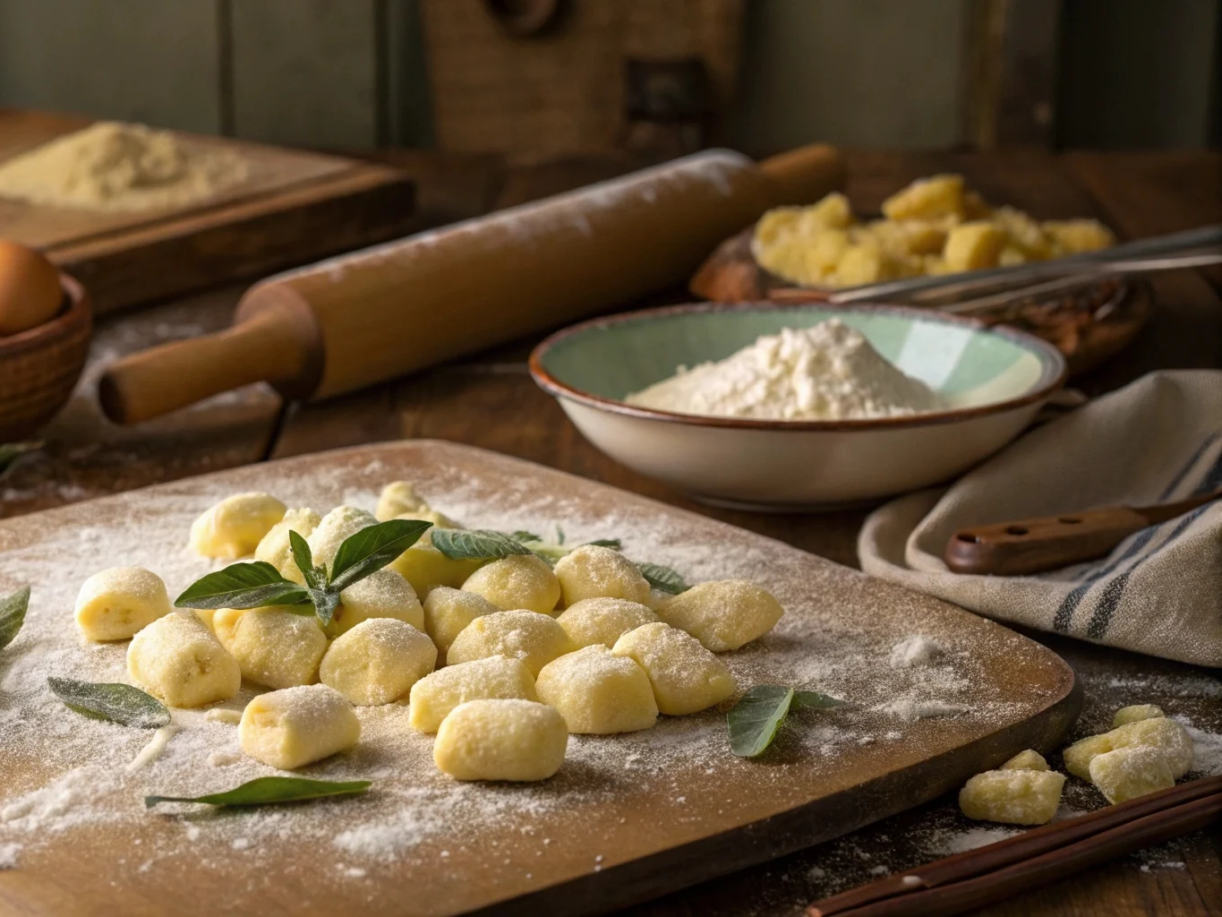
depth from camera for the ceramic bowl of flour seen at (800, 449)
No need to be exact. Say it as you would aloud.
Ninety-nine centimetres.
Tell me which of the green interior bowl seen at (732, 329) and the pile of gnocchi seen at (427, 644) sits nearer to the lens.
The pile of gnocchi.
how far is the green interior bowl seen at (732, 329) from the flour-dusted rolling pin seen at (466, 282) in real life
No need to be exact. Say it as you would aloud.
Fifteen centimetres.
